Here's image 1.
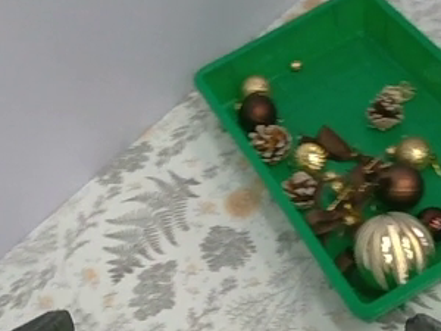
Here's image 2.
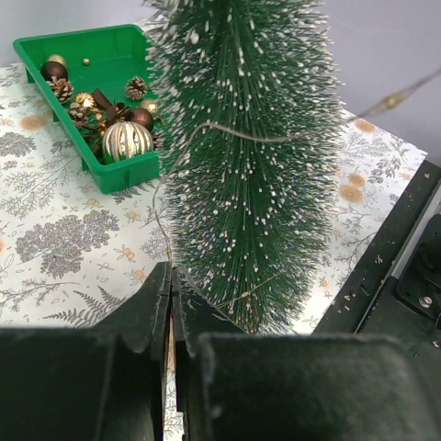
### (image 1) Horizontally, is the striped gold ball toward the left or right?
Right.

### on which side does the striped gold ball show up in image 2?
Left.

